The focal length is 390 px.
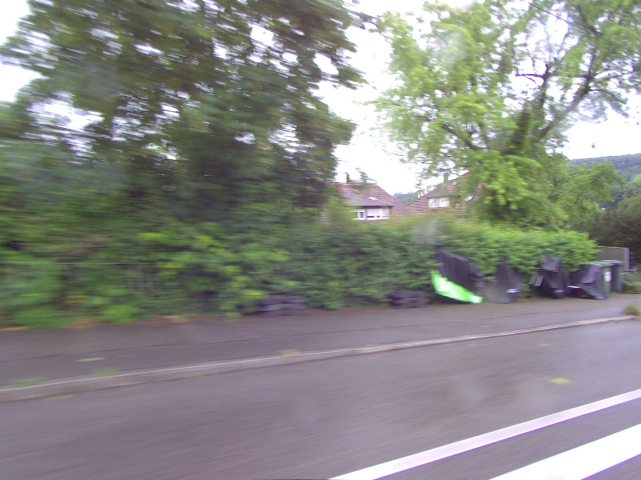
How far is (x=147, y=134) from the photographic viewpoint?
596 cm

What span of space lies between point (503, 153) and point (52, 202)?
14.5 metres

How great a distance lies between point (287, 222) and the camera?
8.54 metres

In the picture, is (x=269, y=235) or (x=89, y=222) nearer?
(x=89, y=222)

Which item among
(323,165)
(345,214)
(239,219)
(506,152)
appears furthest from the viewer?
(506,152)

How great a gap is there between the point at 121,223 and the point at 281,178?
282 cm

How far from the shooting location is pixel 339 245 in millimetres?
7887

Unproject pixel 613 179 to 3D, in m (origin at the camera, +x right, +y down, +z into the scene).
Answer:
(22.03, -4.41, 30.70)

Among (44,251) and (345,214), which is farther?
(345,214)

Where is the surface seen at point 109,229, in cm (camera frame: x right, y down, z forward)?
(-330, -16, 603)

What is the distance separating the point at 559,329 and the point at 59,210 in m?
8.51

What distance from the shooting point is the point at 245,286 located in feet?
22.9

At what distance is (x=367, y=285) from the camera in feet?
27.2

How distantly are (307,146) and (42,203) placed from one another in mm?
4235

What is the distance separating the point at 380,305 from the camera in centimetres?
823

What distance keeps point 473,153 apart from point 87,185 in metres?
12.0

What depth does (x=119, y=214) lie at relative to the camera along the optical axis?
6138 millimetres

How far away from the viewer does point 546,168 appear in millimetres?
17961

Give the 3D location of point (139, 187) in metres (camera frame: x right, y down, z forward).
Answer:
(-2.94, -0.82, 6.29)

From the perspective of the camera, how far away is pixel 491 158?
1371 centimetres

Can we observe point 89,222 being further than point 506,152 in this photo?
No

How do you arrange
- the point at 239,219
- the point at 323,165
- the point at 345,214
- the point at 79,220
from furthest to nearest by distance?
1. the point at 345,214
2. the point at 323,165
3. the point at 239,219
4. the point at 79,220

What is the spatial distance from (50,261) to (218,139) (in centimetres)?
305
